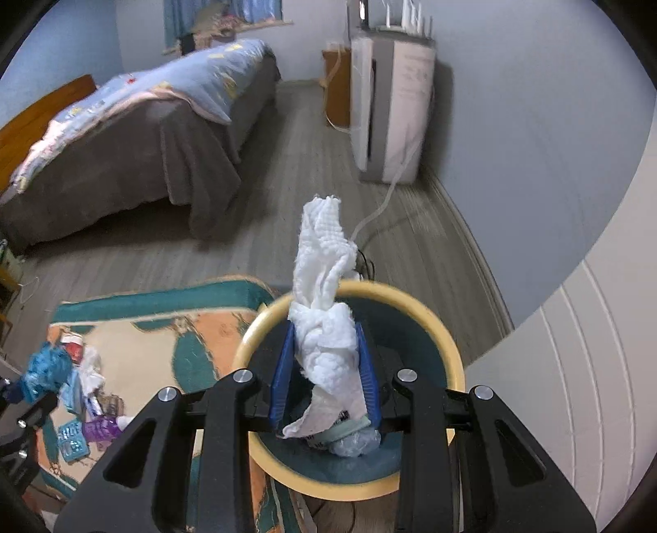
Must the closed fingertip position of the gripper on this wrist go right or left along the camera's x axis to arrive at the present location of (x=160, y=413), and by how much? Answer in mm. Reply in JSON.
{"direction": "left", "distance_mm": 48}

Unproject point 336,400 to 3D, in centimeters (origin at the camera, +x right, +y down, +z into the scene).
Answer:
(0.5, 5.7, 9.8)

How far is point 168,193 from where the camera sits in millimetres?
622

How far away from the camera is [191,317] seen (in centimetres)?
31.5

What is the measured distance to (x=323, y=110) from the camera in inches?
63.60

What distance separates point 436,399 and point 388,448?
35.2 cm

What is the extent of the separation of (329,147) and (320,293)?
47.46 inches

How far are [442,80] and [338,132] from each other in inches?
29.92

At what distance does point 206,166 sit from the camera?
0.68m

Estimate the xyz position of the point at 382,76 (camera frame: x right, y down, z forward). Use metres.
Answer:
(0.182, -0.606, 0.613)

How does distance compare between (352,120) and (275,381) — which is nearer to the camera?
(275,381)

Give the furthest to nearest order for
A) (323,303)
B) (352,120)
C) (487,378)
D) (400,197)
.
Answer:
(352,120)
(400,197)
(487,378)
(323,303)

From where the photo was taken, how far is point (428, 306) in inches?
23.34

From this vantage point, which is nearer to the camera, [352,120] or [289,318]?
[289,318]

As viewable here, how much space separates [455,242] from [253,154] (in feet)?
3.27

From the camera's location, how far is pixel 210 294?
33.9cm

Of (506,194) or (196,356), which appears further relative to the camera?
(506,194)

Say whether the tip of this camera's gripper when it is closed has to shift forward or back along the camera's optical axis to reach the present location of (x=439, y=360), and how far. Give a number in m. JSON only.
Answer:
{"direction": "forward", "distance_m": 0.133}

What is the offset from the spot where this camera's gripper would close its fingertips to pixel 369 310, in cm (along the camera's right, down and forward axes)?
(5.7, 1.8, 19.7)

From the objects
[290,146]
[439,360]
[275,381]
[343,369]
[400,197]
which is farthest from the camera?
[290,146]

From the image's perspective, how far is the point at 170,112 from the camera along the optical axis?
0.49 meters

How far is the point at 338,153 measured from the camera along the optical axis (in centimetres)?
110.9

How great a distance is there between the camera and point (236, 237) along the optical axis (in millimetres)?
761

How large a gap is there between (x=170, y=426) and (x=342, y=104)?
5.056 feet

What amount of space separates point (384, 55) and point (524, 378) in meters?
0.87

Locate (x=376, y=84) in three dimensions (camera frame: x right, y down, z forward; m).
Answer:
(0.164, -0.588, 0.637)

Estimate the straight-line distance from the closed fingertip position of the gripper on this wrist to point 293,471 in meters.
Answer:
0.17
